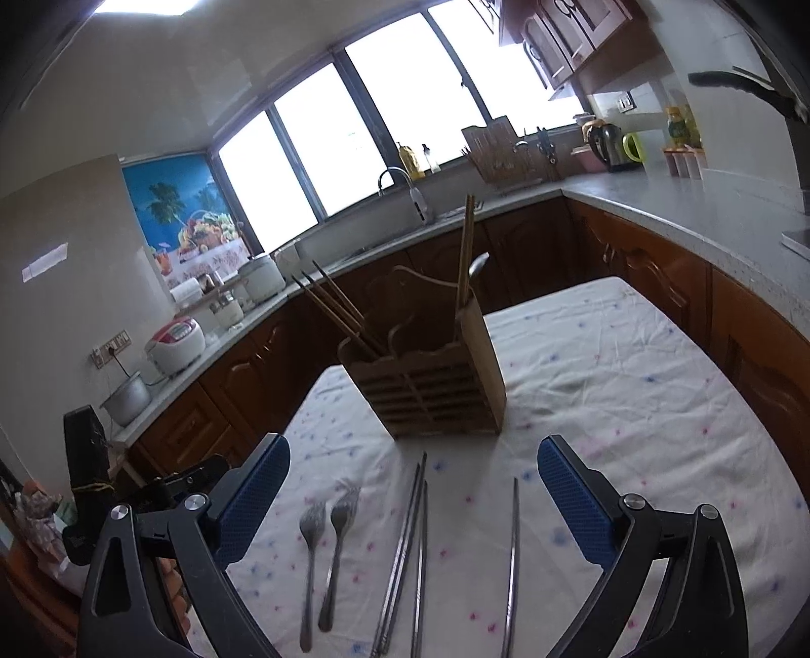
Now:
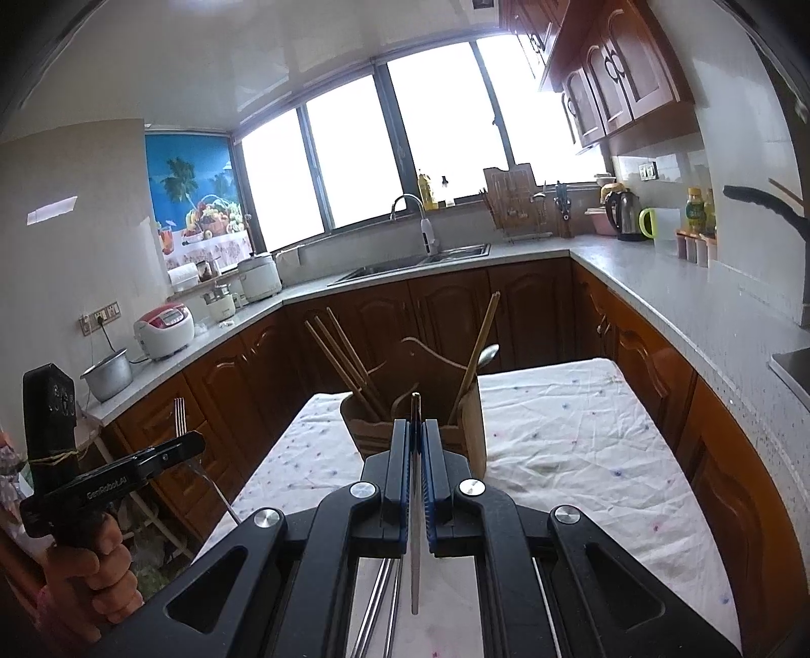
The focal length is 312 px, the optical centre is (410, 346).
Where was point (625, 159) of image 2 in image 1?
[600, 96]
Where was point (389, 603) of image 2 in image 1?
[416, 560]
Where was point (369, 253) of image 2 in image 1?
[366, 233]
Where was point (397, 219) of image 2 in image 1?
[386, 194]
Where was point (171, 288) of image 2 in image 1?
[176, 306]
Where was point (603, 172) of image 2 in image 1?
[581, 112]
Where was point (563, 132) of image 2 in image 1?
[533, 80]
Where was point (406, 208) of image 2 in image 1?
[393, 182]
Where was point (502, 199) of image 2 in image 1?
[486, 154]
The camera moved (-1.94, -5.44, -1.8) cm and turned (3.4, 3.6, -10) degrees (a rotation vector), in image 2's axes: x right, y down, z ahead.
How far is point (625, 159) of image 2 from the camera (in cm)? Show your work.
Same point in image 1: (600, 96)
Lens distortion: too large to triangulate
Estimated depth ≈ 110.9 cm
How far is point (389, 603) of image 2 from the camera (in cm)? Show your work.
Same point in image 1: (416, 560)
Lens distortion: too large to triangulate
Estimated depth ≈ 21.0 cm
